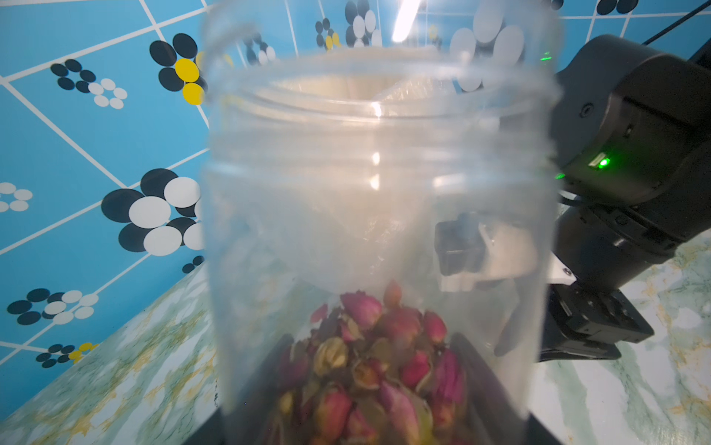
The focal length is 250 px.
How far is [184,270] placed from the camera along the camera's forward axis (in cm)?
51.3

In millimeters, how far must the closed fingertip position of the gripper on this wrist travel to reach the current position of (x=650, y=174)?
154

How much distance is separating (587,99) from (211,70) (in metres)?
0.472

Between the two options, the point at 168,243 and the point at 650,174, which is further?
the point at 168,243

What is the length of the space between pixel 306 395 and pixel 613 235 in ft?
0.660

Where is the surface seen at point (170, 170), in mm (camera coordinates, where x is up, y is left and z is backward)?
(65, 355, -447)

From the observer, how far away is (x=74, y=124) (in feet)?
1.145

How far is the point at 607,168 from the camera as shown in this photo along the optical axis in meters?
0.122

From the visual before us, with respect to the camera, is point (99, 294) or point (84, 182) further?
point (99, 294)

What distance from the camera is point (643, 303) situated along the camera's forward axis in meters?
0.300

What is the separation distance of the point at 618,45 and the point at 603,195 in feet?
0.228

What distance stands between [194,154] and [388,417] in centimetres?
54.0

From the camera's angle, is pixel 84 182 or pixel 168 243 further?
pixel 168 243

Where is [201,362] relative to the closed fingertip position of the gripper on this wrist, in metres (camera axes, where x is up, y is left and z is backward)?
(-0.159, 0.243, -0.267)

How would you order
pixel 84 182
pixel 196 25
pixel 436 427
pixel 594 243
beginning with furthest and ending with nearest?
pixel 196 25
pixel 84 182
pixel 594 243
pixel 436 427

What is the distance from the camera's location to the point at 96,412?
0.345 metres

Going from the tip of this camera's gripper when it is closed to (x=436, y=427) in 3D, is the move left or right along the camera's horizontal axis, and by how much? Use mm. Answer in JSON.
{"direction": "right", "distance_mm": 17}

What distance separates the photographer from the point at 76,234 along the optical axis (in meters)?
0.385

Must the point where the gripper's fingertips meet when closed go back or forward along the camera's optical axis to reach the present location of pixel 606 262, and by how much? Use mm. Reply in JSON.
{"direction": "forward", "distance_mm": 72}

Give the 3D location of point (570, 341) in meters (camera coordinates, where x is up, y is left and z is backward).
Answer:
(-0.084, -0.138, -0.169)

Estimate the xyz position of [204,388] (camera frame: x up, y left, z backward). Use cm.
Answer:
(-22.7, 22.1, -33.7)

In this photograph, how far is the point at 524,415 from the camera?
6.1cm

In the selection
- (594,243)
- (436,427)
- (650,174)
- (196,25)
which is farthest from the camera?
(196,25)

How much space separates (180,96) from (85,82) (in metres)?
0.108

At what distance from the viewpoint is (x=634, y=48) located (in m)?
0.113

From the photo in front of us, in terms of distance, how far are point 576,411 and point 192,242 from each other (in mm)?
636

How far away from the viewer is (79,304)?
41.1 centimetres
